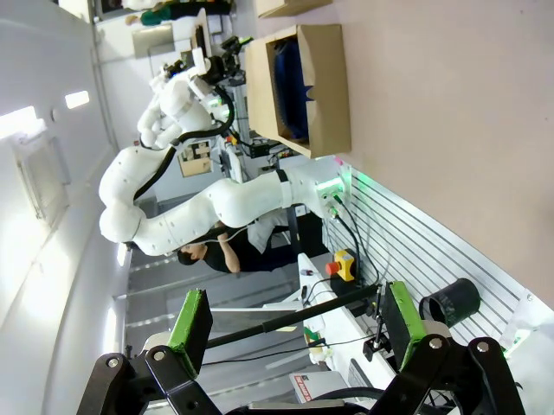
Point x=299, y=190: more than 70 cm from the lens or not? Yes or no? yes
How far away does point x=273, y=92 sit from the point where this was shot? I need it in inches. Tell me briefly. Point x=273, y=92 sits 26.8 in from the camera.
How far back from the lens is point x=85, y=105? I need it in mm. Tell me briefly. The camera sees point x=85, y=105 at a depth of 3869 mm.
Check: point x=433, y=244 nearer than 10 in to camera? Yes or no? no
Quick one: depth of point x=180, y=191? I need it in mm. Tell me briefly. Point x=180, y=191 has a depth from the camera of 5060 mm.
